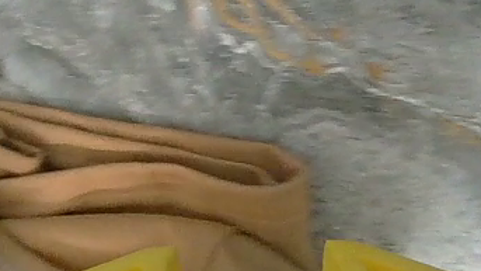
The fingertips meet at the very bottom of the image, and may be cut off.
Looking at the image, how far left or right of the fingertips is the t-shirt at x=147, y=190?
Answer: Approximately 2.8 centimeters left.
How much does the wrist need to advance for the fingertips to be even with the t-shirt at x=147, y=190?
Answer: About 5.3 centimeters along the axis.
